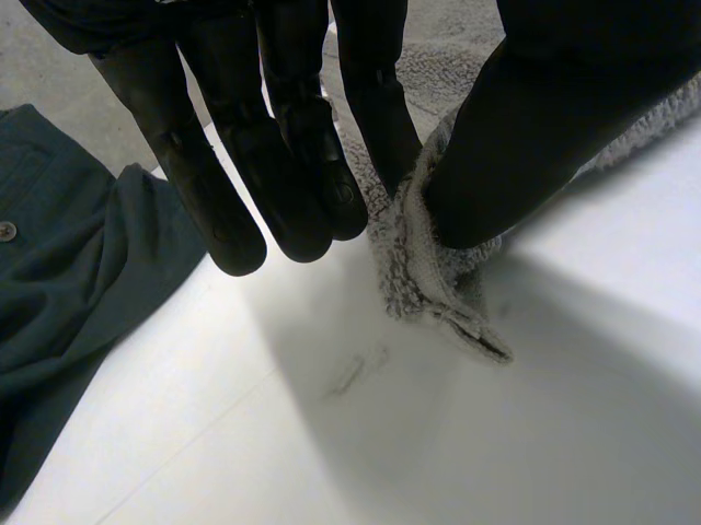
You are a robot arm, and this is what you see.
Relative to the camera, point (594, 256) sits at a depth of 12.3 centimetres.
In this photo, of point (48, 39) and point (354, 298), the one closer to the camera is point (354, 298).
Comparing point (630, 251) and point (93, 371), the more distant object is point (93, 371).
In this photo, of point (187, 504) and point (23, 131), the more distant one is point (23, 131).
